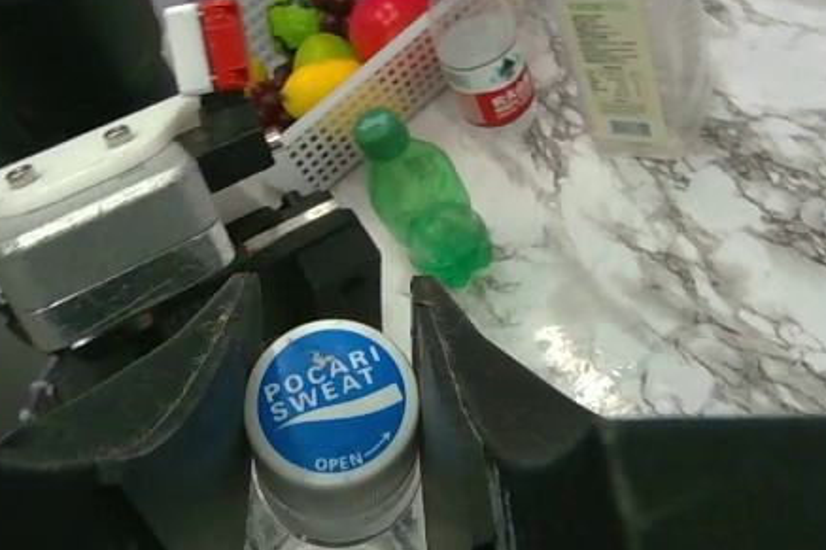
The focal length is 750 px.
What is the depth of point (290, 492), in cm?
11.4
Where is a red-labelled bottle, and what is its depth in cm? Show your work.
Location: (471, 21)
Edge pixels: (432, 40), (515, 19)
Size in pixels = √((515 - 432)² + (40 - 19)²) = 86 px
Actual size ≈ 6.2 cm
Distance = focal length × actual size / size in pixels = 750 × 6.2 / 86 = 54.1 cm
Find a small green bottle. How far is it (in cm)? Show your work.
Location: (416, 191)
Edge pixels: (382, 220), (456, 171)
Size in pixels = √((456 - 382)² + (220 - 171)²) = 89 px
Actual size ≈ 5.8 cm
Distance = focal length × actual size / size in pixels = 750 × 5.8 / 89 = 48.9 cm
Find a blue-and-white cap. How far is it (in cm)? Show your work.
Location: (333, 395)
Edge pixels: (332, 320), (332, 541)
Size in pixels = 541 - 320 = 221 px
Actual size ≈ 3.6 cm
Distance = focal length × actual size / size in pixels = 750 × 3.6 / 221 = 12.2 cm
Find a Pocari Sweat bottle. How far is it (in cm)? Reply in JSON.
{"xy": [341, 443], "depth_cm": 11.2}
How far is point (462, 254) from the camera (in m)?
0.519
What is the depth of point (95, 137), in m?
0.156
